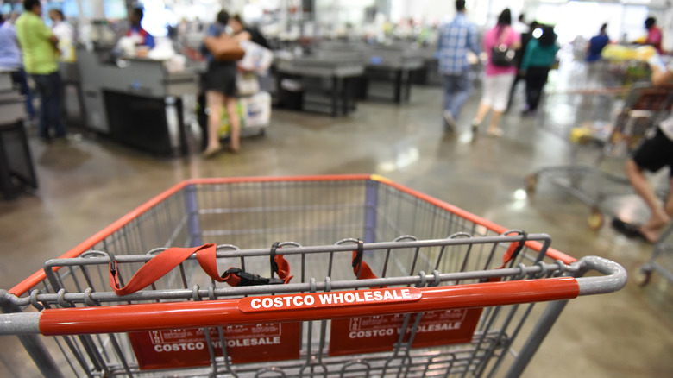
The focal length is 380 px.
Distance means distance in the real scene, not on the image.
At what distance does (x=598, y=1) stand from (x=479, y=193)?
1656 centimetres

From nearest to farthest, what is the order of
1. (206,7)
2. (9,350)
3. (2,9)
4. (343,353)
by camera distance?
1. (343,353)
2. (9,350)
3. (2,9)
4. (206,7)

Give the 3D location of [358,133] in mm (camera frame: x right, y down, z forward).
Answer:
(365, -924, 6309)

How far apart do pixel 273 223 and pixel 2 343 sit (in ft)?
5.95

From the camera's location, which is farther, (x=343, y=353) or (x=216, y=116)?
(x=216, y=116)

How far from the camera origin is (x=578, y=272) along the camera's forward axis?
3.61 ft

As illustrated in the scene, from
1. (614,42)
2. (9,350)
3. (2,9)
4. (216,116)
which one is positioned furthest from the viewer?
(614,42)

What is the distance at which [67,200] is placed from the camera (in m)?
3.69

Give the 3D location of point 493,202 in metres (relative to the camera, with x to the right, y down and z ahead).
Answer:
(1.60, 0.14, 3.86)

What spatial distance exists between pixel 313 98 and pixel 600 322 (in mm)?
6546

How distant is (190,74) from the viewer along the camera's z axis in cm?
475

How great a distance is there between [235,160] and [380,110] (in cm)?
406

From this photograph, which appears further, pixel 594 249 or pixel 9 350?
pixel 594 249

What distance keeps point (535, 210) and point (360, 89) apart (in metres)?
6.38

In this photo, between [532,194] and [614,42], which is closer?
[532,194]

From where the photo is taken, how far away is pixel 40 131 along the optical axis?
5.47 meters

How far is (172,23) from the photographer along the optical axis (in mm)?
10414

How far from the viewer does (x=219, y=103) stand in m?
5.04

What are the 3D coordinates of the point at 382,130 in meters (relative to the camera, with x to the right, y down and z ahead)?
(0.79, -1.00, 6.51)

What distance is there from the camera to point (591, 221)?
342 cm

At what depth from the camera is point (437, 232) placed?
2275mm

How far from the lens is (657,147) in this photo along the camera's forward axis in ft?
9.66

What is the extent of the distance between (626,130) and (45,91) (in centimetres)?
687
